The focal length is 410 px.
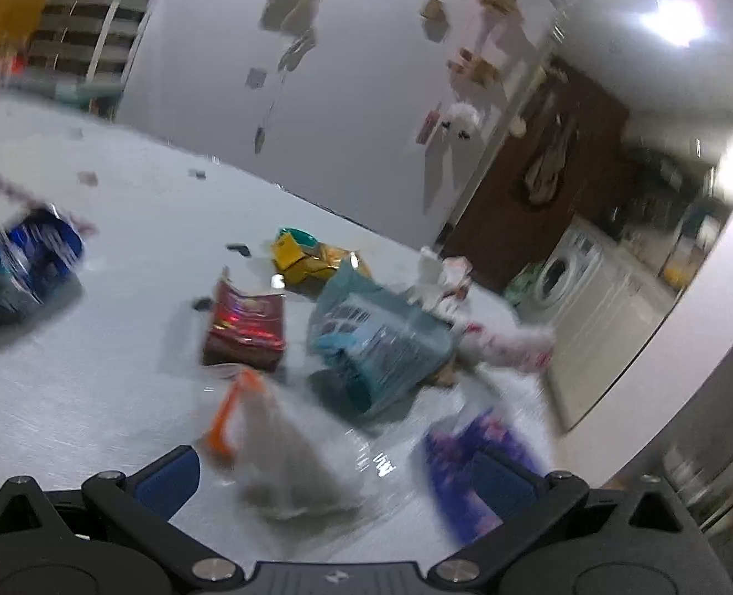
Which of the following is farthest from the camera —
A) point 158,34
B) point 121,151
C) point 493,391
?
point 158,34

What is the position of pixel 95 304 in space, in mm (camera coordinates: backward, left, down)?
(-258, 199, -1)

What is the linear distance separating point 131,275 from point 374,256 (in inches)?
12.97

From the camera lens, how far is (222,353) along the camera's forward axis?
0.27m

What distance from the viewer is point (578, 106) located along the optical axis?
8.653 feet

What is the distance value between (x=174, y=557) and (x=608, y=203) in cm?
354.9

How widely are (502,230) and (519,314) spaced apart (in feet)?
2.21

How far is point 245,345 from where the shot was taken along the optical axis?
0.877 feet

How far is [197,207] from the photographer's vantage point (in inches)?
18.17

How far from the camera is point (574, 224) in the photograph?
107.77 inches

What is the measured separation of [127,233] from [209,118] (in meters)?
0.93

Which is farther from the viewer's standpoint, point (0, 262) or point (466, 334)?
point (466, 334)

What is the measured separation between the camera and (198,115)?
3.638ft

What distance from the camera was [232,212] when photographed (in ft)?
1.60

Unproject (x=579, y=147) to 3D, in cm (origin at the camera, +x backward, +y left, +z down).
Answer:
(-275.6, -165.2, -121.1)

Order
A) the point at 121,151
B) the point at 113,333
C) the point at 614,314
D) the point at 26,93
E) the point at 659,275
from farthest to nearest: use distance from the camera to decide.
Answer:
the point at 614,314
the point at 659,275
the point at 26,93
the point at 121,151
the point at 113,333

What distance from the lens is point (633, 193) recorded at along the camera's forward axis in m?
2.78

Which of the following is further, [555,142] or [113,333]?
[555,142]

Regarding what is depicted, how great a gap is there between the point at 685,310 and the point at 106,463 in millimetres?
1844

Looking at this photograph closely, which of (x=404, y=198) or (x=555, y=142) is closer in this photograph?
(x=404, y=198)

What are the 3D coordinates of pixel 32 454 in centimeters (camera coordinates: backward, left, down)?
(-14.7, 16.9, 7.4)

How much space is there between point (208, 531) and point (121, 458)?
61mm

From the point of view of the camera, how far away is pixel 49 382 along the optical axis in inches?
7.35
